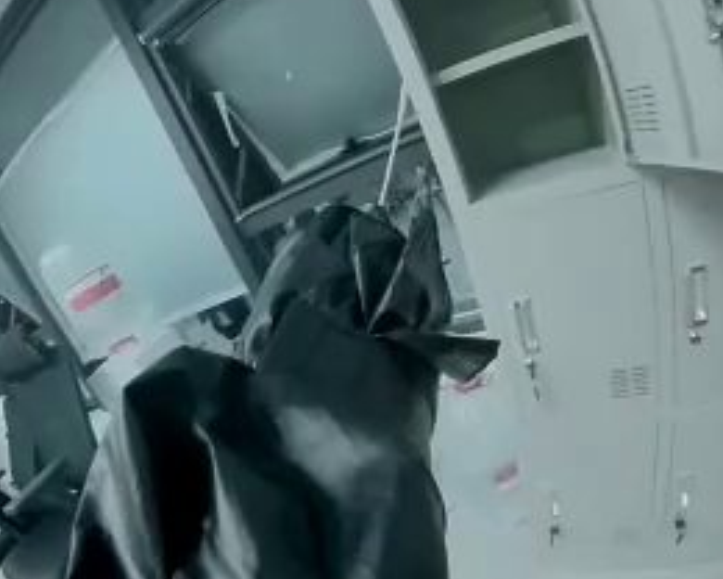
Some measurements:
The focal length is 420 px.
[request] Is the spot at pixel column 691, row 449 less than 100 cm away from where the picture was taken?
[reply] Yep.
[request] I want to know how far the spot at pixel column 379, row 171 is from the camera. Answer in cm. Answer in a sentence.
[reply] The camera is separated from the spot at pixel column 379, row 171 by 137.7 cm.
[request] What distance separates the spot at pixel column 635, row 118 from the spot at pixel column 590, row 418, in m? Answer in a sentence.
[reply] The vector from the spot at pixel column 635, row 118 to the spot at pixel column 590, row 418 has a length of 0.522 m.
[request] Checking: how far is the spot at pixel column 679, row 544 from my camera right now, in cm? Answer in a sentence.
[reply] In camera coordinates, the spot at pixel column 679, row 544 has a depth of 76.0 cm.
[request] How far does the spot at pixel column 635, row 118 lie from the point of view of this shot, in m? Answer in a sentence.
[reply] Looking through the camera, the spot at pixel column 635, row 118 is about 0.546 m away.
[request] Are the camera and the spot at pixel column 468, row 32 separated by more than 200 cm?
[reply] Nope.
